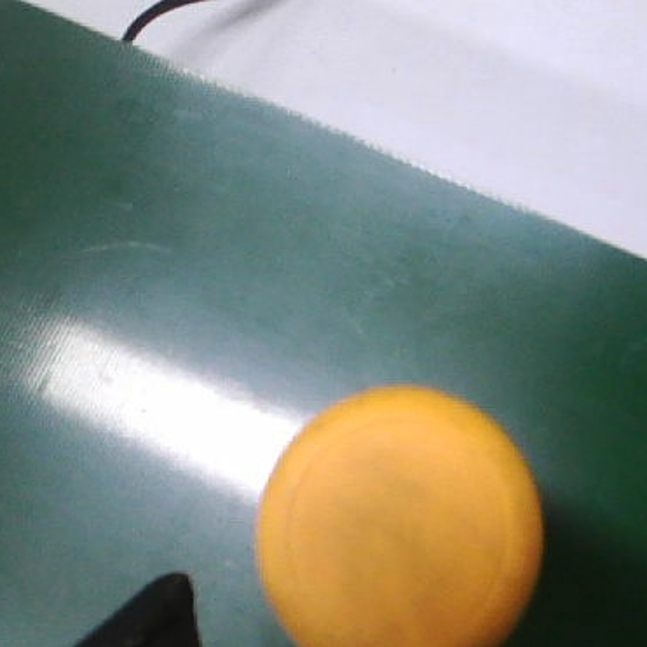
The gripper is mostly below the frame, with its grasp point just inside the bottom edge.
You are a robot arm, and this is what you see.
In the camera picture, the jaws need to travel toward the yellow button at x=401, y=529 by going up.
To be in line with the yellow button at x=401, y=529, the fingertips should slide 0.7 cm left.
